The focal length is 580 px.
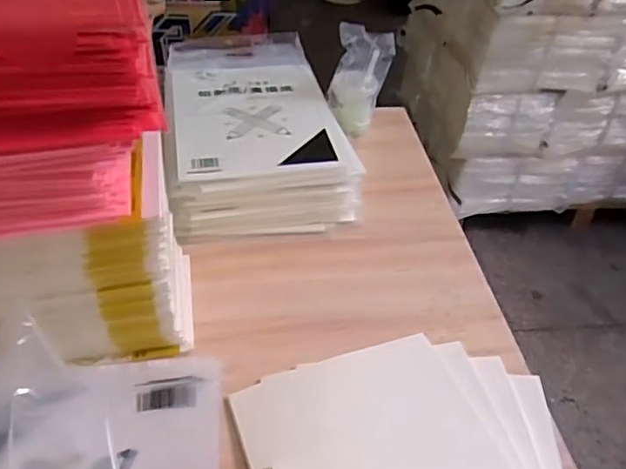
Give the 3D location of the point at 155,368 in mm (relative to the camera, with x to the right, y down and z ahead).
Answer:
(-213, 181, 792)

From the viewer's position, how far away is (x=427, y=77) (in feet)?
7.56

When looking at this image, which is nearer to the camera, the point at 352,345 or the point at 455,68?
the point at 352,345

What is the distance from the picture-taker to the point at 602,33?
1.78 m

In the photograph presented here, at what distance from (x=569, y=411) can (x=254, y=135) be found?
3.858ft

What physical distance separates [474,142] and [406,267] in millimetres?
1128

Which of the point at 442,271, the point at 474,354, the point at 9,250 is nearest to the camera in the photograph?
the point at 9,250

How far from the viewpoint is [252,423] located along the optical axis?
0.73 metres

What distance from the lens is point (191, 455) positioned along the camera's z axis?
2.319ft

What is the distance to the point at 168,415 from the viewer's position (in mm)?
748

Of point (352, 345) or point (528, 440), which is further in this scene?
point (352, 345)

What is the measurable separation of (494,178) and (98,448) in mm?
1697

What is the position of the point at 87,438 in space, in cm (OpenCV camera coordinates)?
(-27.3, 24.8, 71.1)

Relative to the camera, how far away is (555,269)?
2.18m

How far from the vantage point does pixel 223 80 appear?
122.8cm

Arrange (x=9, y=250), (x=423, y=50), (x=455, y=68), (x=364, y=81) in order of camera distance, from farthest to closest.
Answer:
(x=423, y=50), (x=455, y=68), (x=364, y=81), (x=9, y=250)

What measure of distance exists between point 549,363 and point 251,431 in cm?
134.1

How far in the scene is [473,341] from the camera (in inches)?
33.38

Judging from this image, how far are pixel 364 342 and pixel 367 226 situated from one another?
0.796 feet

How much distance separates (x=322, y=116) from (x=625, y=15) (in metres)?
1.19

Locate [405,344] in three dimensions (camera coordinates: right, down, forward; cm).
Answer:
(13.0, 15.4, 82.1)

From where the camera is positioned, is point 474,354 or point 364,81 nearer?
point 474,354

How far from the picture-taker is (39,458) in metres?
0.68
